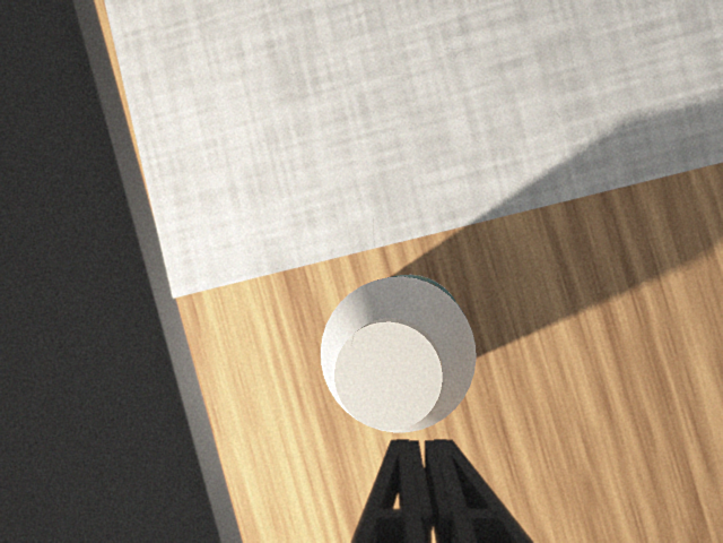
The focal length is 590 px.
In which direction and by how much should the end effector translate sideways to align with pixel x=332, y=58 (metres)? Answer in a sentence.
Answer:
Centering the tool tip on pixel x=332, y=58 calls for a sideways translation of 0.029 m to the left.
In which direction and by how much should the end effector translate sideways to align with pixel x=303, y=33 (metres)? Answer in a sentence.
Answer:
Centering the tool tip on pixel x=303, y=33 calls for a sideways translation of 0.044 m to the left.
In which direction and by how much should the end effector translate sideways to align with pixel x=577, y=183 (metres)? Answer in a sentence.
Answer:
Centering the tool tip on pixel x=577, y=183 calls for a sideways translation of 0.090 m to the right.
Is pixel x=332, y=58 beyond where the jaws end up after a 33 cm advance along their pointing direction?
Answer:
no
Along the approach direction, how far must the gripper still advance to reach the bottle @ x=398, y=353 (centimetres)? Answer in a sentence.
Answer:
To be level with the bottle @ x=398, y=353, the gripper must still advance 4.9 cm.
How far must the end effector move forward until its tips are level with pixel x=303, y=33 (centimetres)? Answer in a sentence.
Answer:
Counting only the direction the gripper points, pixel x=303, y=33 is ahead of the jaw tips by 20.9 cm.
